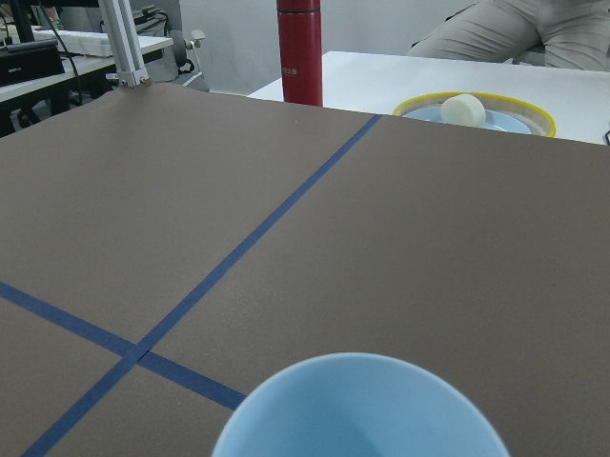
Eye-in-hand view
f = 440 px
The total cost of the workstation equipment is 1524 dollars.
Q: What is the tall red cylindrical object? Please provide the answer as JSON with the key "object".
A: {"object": "bottle"}
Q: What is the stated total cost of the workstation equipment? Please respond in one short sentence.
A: The stated total cost of the workstation equipment is 1524 dollars.
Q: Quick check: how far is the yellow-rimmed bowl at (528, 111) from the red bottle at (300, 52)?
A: 34.5 centimeters
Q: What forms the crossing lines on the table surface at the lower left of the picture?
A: Strips of blue tape
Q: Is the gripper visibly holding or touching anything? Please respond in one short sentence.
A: No gripper fingers are visible in the photo, so it cannot be determined whether anything is being held or touched.
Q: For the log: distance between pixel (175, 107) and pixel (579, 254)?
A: 50.5 centimeters
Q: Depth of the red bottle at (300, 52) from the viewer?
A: 64.6 centimeters
